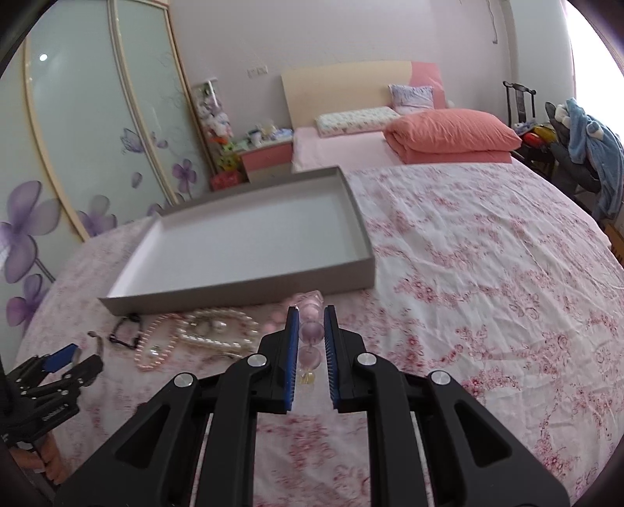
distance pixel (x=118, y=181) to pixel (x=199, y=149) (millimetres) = 1082
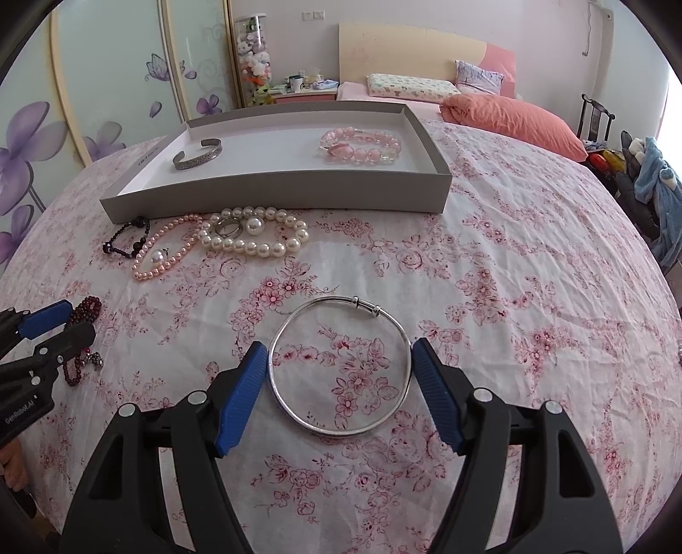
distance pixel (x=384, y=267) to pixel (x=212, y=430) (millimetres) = 125
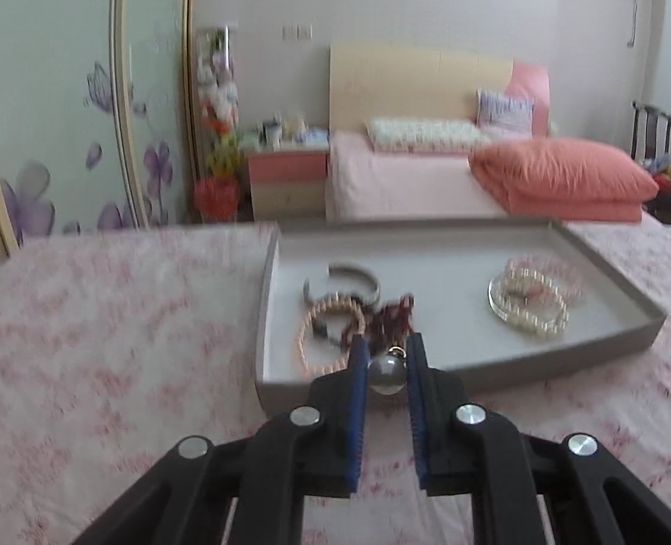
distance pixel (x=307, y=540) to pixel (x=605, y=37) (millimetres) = 3201
